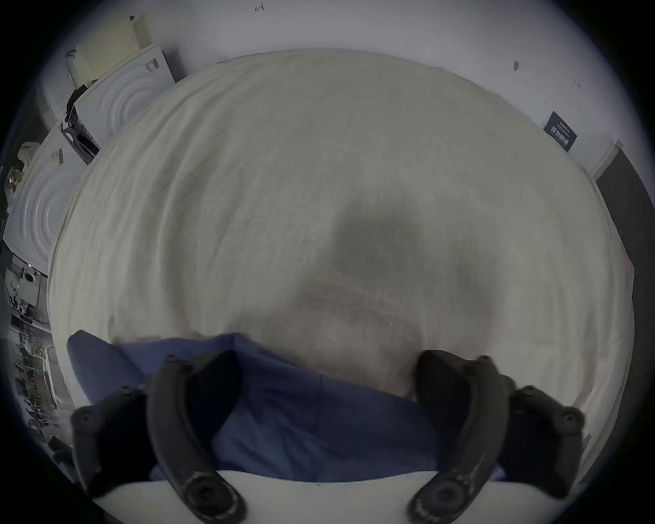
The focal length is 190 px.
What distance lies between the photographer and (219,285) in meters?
0.11

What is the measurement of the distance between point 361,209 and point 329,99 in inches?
7.53

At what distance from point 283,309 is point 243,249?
0.05 m

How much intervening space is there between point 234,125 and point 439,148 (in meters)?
0.23

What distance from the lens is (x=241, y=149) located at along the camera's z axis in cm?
15.9

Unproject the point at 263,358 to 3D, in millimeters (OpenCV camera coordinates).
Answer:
(-29, 43, 77)

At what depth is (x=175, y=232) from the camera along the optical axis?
0.13 metres

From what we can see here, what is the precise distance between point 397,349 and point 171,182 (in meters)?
0.25

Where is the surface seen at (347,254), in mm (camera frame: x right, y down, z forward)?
(12, -5, 117)

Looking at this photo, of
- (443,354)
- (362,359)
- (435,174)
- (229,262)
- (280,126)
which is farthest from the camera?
(280,126)

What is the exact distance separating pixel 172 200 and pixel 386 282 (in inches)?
7.83

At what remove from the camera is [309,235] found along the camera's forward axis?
0.400ft

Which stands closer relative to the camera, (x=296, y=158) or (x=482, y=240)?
(x=482, y=240)

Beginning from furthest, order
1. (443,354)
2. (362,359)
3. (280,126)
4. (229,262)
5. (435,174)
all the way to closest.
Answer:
1. (280,126)
2. (435,174)
3. (229,262)
4. (362,359)
5. (443,354)

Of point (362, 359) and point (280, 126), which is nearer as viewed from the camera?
point (362, 359)

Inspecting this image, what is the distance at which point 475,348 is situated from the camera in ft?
0.30

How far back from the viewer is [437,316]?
0.10 metres

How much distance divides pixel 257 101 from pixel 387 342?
1.084ft

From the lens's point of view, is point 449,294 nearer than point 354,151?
Yes

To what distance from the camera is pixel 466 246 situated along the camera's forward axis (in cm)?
11.7

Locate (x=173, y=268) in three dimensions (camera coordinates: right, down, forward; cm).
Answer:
(-11.6, 0.5, 11.7)

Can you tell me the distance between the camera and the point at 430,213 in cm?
12.6

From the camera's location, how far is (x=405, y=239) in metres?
0.12
